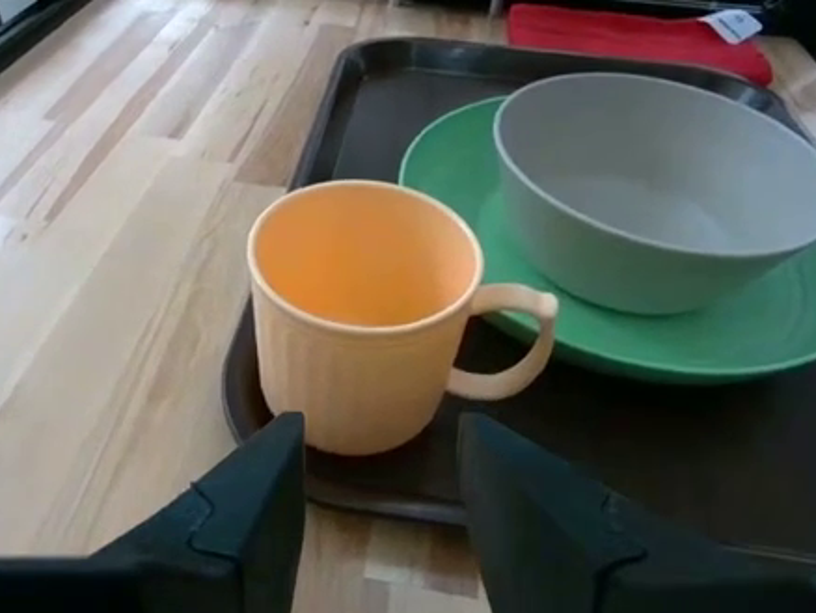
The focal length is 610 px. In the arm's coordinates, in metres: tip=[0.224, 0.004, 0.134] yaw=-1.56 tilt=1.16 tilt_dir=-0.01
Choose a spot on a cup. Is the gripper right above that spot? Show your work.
Cup: pixel (366, 261)
Going straight down, the gripper lands: below the image
Error right in the image: about 0.006 m
Error up in the image: about 0.151 m
Image right, in the arm's axes = (cos(yaw), sin(yaw)) = (cos(-1.56), sin(-1.56)) = (0.011, -1.000)
Image up, in the arm's axes = (-sin(yaw), cos(yaw)) = (1.000, 0.011)
Move = error right * image right + error up * image up = 0.006 * (0.011, -1.000) + 0.151 * (1.000, 0.011) = (0.151, -0.004) m
Target = tip + move = (0.224, 0.004) + (0.151, -0.004) = (0.375, 0.000) m
Distance to move = sqrt(0.151^2 + (-0.004)^2) = 0.151 m
Lined up (within 0.02 m)? 0.151 >= 0.02, so no
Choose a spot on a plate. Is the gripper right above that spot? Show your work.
Plate: pixel (788, 319)
Going straight down, the gripper lands: below the image
Error right in the image: about 0.227 m
Error up in the image: about 0.164 m
Image right, in the arm's axes = (cos(yaw), sin(yaw)) = (cos(-1.56), sin(-1.56)) = (0.011, -1.000)
Image up, in the arm's axes = (-sin(yaw), cos(yaw)) = (1.000, 0.011)
Move = error right * image right + error up * image up = 0.227 * (0.011, -1.000) + 0.164 * (1.000, 0.011) = (0.166, -0.225) m
Target = tip + move = (0.224, 0.004) + (0.166, -0.225) = (0.390, -0.221) m
Distance to move = sqrt(0.166^2 + (-0.225)^2) = 0.280 m
Lined up (within 0.02 m)? 0.280 >= 0.02, so no
